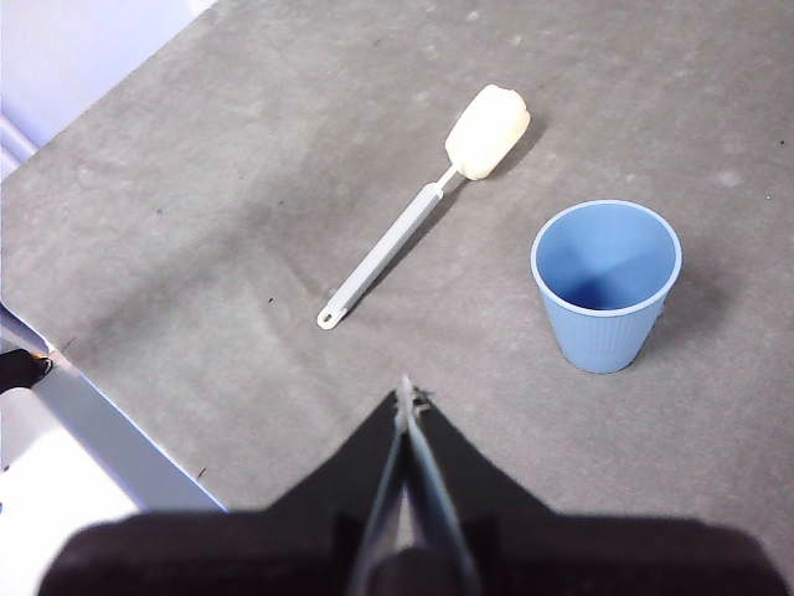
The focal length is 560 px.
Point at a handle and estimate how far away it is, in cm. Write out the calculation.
Pixel: (428, 198)
Edges: (321, 327), (438, 184)
Span in pixels = √((438 − 321)² + (327 − 184)²) = 185 px
Actual span ≈ 16.8 cm
Distance from the camera = focal length × actual span / span in pixels = 560 × 16.8 / 185 = 50.9 cm
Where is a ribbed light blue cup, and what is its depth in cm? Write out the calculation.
Pixel: (604, 261)
Edges: (561, 348), (633, 204)
Span in pixels = √((633 − 561)² + (348 − 204)²) = 161 px
Actual span ≈ 10.8 cm
Distance from the camera = focal length × actual span / span in pixels = 560 × 10.8 / 161 = 37.6 cm
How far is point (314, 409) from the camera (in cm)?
44.3
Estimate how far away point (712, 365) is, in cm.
38.5
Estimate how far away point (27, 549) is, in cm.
43.5
